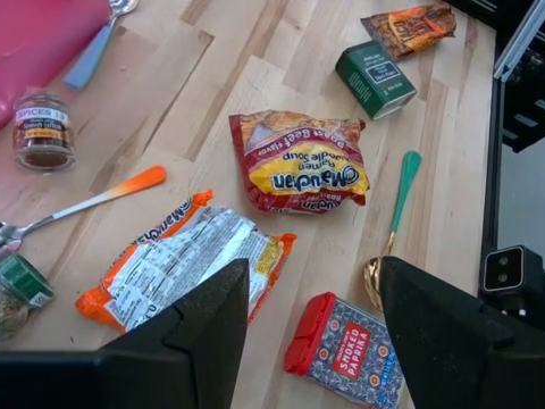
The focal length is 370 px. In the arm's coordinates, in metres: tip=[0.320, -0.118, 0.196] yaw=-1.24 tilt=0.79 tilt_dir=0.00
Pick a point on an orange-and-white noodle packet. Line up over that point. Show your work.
Orange-and-white noodle packet: pixel (204, 236)
Going straight down, the gripper lands at: (216, 327)
Offset right in the picture: about -0.017 m
Offset up in the picture: about 0.064 m
Picture right, in the arm's axes = (cos(yaw), sin(yaw)) = (cos(-1.24), sin(-1.24)) = (0.325, -0.946)
Picture up, in the arm's axes = (-sin(yaw), cos(yaw)) = (0.946, 0.325)
Move = offset right * picture right + offset up * picture up = -0.017 * (0.325, -0.946) + 0.064 * (0.946, 0.325) = (0.055, 0.037) m
Goal = tip + move = (0.320, -0.118) + (0.055, 0.037) = (0.375, -0.081) m
Length of the move = sqrt(0.055^2 + 0.037^2) = 0.066 m
Already lined up (within 0.02 m)? 0.066 >= 0.02, so no
